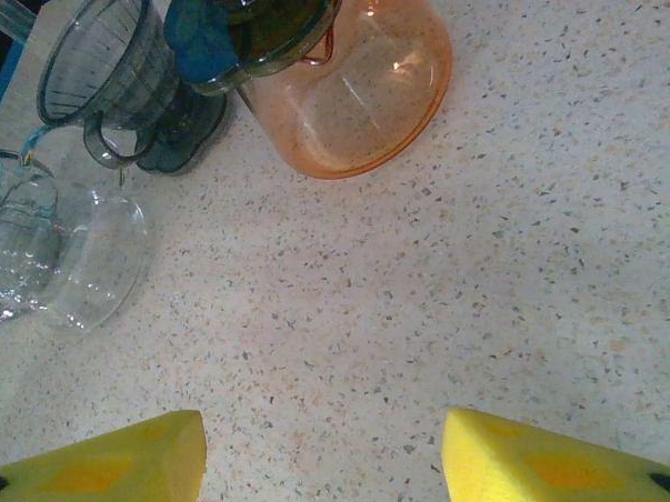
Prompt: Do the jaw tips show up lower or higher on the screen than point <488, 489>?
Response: higher

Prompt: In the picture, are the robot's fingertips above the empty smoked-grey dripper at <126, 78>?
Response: no

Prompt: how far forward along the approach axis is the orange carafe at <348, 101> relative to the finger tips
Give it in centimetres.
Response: about 19.6 cm

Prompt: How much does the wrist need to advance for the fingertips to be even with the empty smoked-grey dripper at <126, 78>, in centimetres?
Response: about 19.3 cm

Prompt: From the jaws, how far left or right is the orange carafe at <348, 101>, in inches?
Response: 0.6 in right

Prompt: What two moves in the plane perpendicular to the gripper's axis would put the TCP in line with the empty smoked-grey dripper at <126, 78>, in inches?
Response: 4.2 in left / 2.5 in up

